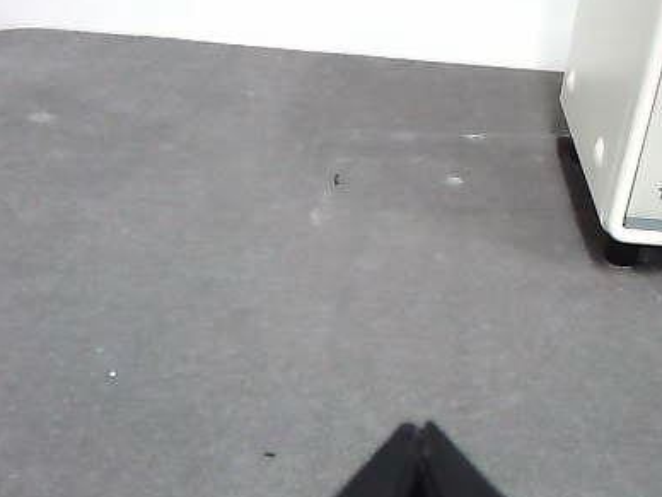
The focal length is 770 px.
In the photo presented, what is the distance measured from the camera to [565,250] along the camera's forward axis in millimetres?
416

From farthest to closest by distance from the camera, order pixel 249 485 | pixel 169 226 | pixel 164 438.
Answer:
pixel 169 226 > pixel 164 438 > pixel 249 485

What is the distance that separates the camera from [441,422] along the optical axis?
0.979 ft

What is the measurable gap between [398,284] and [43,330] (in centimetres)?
16.1

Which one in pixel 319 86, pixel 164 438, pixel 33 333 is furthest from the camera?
pixel 319 86

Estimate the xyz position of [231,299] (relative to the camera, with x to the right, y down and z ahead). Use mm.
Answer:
(-46, 24, 369)

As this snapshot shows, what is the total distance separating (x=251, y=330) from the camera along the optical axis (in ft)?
1.15

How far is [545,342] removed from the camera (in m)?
0.34

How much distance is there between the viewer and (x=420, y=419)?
0.985 feet

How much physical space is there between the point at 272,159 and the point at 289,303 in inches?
6.36

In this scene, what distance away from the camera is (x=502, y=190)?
48.0cm

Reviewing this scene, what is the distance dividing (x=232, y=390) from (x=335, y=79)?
1.264 ft

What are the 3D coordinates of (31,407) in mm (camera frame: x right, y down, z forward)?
(-112, 60, 305)

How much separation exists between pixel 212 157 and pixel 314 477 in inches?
10.95

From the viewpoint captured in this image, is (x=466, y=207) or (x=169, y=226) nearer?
(x=169, y=226)

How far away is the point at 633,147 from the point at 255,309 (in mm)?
192

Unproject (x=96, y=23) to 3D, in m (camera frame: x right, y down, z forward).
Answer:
(-0.202, -0.195, 0.718)

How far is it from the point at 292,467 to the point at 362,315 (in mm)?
100

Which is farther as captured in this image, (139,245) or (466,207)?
(466,207)

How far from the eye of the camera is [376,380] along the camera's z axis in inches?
12.64

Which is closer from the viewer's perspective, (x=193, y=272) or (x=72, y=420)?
(x=72, y=420)

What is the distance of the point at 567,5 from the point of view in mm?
665

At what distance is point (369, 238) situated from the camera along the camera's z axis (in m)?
0.42
